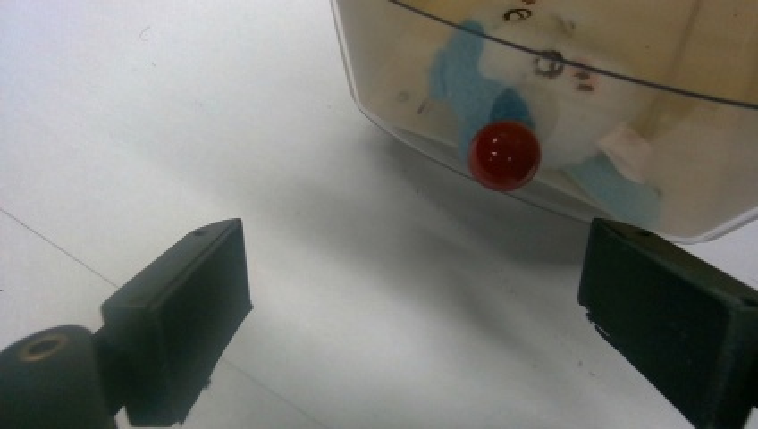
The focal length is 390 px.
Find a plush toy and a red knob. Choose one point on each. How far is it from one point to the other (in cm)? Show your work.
Plush toy: pixel (544, 111), depth ~ 11.1 cm
Red knob: pixel (503, 152), depth ~ 9.2 cm
Gap across the image ~ 2.3 cm
Depth gap = 11.1 - 9.2 = 1.9 cm
Total distance = sqrt(gap across the image**2 + depth gap**2) = sqrt(2.3**2 + 1.9**2) = 3.0 cm
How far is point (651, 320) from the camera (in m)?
0.070
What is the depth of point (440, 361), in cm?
13.0
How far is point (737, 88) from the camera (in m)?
0.135
